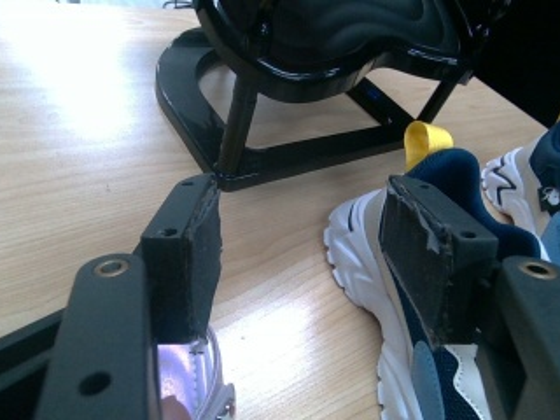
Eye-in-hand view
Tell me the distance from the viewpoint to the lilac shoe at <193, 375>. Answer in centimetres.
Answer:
18.7
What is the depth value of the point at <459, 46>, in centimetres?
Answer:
34.8
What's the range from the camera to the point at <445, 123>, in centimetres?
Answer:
48.3
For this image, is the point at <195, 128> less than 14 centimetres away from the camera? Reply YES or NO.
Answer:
NO
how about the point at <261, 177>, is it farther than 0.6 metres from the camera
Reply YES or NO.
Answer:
NO
